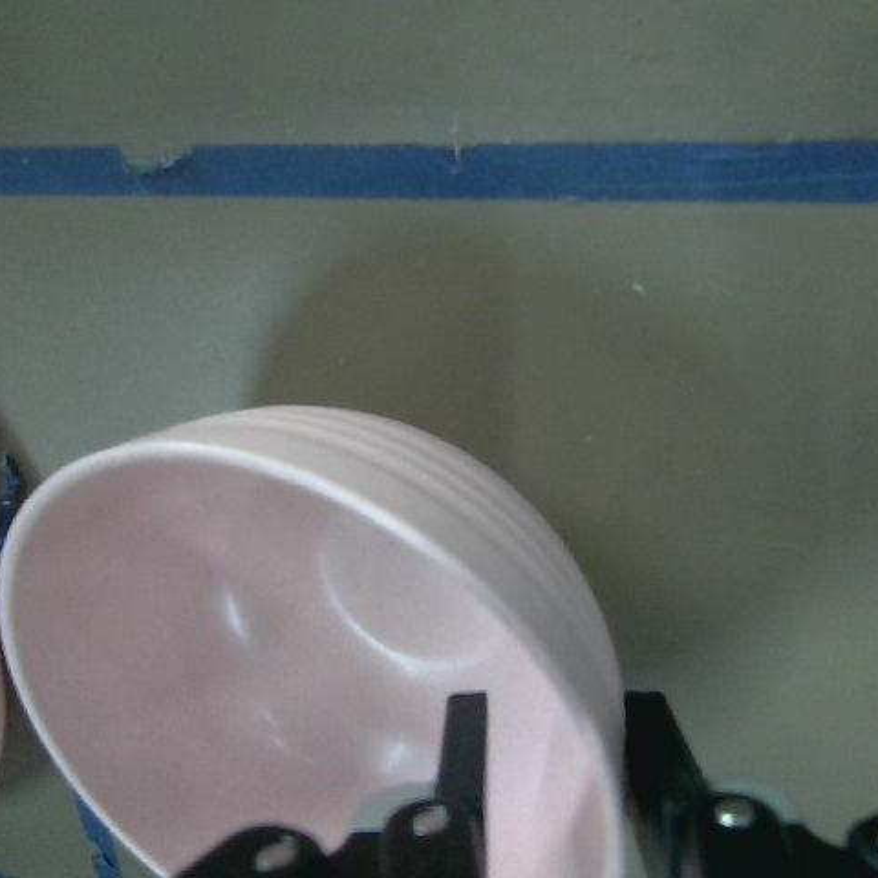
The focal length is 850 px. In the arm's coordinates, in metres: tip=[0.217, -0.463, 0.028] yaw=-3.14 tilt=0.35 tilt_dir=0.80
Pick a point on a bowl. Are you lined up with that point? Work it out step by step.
Bowl: at (251, 599)
Going straight down, the gripper lands at: (561, 727)
Offset right in the image ≈ -0.071 m
Offset up in the image ≈ 0.015 m
Image right, in the arm's axes = (cos(yaw), sin(yaw)) = (cos(-3.14), sin(-3.14)) = (-1.000, -0.002)
Image up, in the arm's axes = (-sin(yaw), cos(yaw)) = (0.002, -1.000)
Move = offset right × image right + offset up × image up = -0.071 × (-1.000, -0.002) + 0.015 × (0.002, -1.000) = (0.071, -0.015) m
New position = tip + move = (0.217, -0.463) + (0.071, -0.015) = (0.288, -0.478) m
Length of the move = √(0.071² + (-0.015)²) = 0.073 m
Lined up (within 0.02 m)? 0.073 ≥ 0.02, so no
